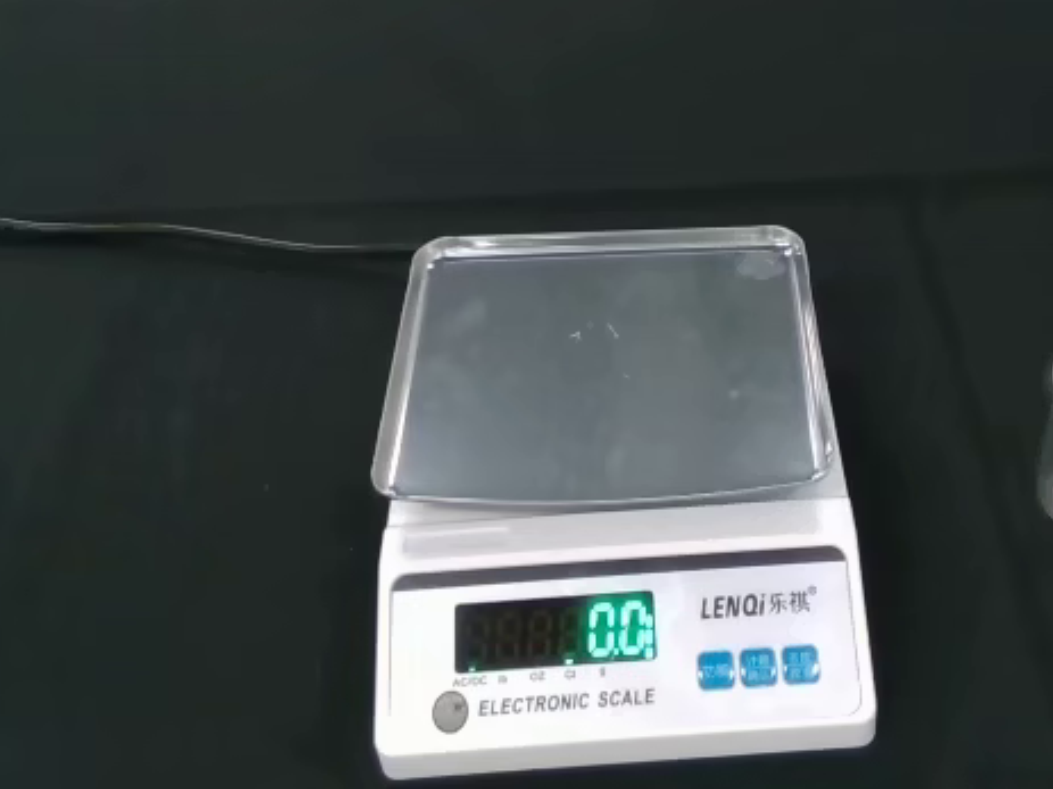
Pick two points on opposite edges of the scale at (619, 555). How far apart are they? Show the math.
Physical size ≈ 18.2 cm
Edges: (389, 511), (843, 479)
Apparent size = √((843 - 389)² + (511 - 479)²) = 455 px
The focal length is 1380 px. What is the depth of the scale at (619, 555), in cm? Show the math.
Distance = focal length × physical size / apparent size = 1380 × 18.2 / 455 = 55.2 cm
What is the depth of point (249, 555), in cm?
60.9
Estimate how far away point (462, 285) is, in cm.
63.4
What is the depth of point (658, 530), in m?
0.548
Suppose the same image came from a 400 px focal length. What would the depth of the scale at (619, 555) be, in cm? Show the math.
Distance = focal length × physical size / apparent size = 400 × 18.2 / 455 = 16.0 cm
